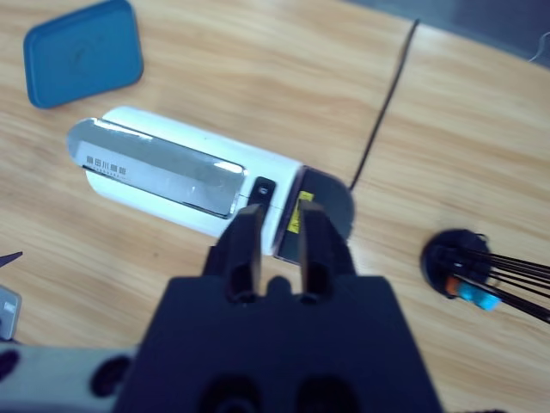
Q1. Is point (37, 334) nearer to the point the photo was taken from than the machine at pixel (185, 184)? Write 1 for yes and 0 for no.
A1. 0

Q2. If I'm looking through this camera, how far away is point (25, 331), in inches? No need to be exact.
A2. 19

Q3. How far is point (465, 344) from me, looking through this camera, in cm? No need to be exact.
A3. 42

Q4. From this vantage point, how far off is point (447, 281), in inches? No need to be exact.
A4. 16

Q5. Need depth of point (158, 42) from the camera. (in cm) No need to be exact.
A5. 45

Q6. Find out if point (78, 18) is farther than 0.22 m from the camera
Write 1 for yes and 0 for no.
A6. 1

